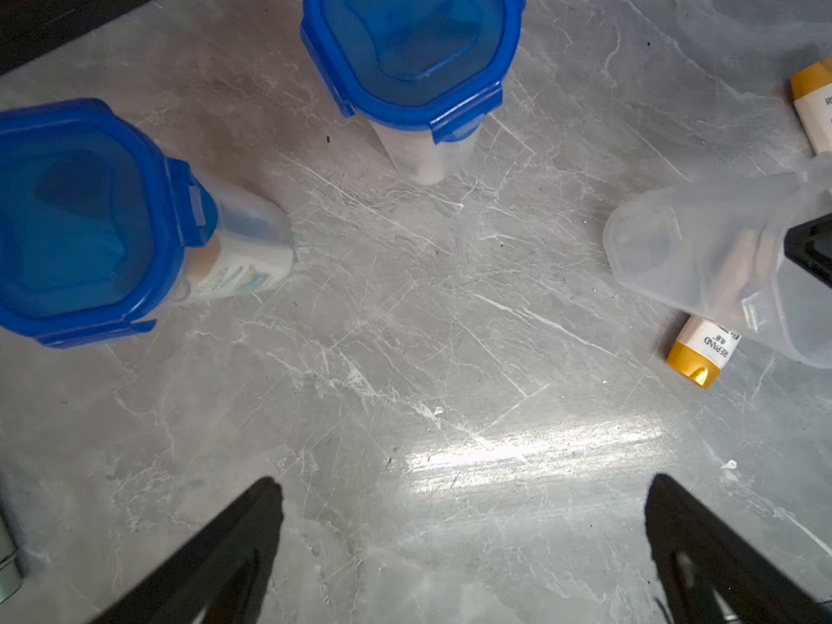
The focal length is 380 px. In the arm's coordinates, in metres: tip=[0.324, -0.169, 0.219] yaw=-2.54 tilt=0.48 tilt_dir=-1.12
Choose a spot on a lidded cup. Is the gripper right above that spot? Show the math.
Lidded cup: at (60, 221)
Going straight down, the gripper lands at: (445, 352)
Error right in the image ≈ -0.149 m
Error up in the image ≈ 0.072 m
Image right, in the arm's axes = (cos(yaw), sin(yaw)) = (cos(-2.54), sin(-2.54)) = (-0.824, -0.566)
Image up, in the arm's axes = (-sin(yaw), cos(yaw)) = (0.566, -0.824)
Move = error right · image right + error up · image up = -0.149 · (-0.824, -0.566) + 0.072 · (0.566, -0.824) = (0.164, 0.025) m
Target = tip + move = (0.324, -0.169) + (0.164, 0.025) = (0.488, -0.144) m
Distance to move = √(0.164² + 0.025²) = 0.166 m
Lined up (within 0.02 m)? 0.166 ≥ 0.02, so no
